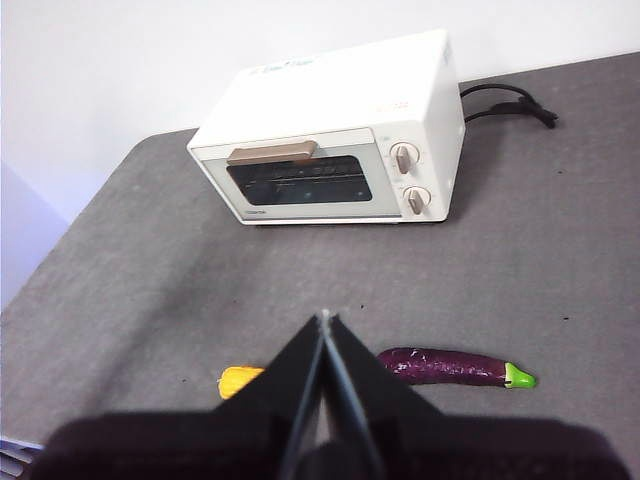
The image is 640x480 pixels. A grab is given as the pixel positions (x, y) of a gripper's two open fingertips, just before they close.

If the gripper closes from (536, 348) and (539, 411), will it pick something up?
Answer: No

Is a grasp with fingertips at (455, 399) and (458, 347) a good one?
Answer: Yes

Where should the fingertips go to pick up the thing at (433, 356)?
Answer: [[441, 404], [461, 343]]

